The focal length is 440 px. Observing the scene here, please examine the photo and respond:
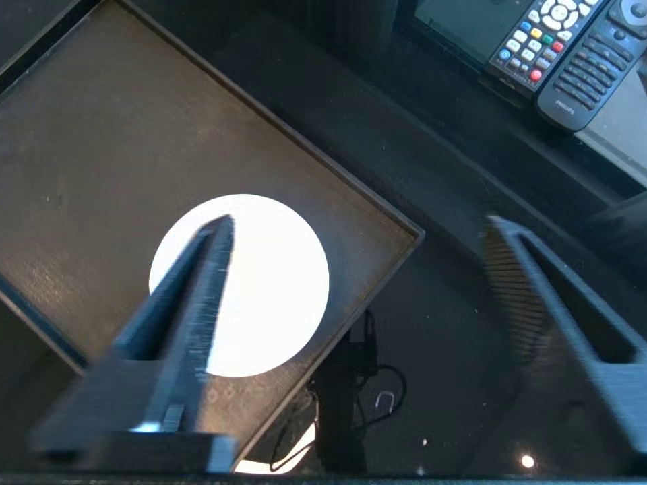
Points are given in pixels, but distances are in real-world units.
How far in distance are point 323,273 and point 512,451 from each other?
0.622ft

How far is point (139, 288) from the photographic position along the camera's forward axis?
340 mm

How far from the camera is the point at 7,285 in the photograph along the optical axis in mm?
340

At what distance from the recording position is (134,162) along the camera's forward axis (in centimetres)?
36.3

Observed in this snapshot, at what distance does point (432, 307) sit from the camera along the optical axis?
337 mm

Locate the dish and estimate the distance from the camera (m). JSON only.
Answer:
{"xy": [279, 282], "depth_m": 0.306}

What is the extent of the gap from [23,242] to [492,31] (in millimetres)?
435

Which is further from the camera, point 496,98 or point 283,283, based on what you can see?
point 496,98

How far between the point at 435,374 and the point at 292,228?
154mm

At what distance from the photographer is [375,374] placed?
0.33 m

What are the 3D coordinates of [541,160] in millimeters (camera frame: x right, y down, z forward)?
(182, -68, 358)

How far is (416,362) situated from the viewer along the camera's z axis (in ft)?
1.08

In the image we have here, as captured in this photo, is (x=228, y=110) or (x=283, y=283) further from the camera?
(x=228, y=110)

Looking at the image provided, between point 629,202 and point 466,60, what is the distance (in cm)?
17.9

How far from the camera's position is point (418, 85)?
0.38m

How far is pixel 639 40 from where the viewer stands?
1.208 feet

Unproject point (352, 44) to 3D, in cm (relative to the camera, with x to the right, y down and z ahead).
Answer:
(2.6, -17.6, 38.6)
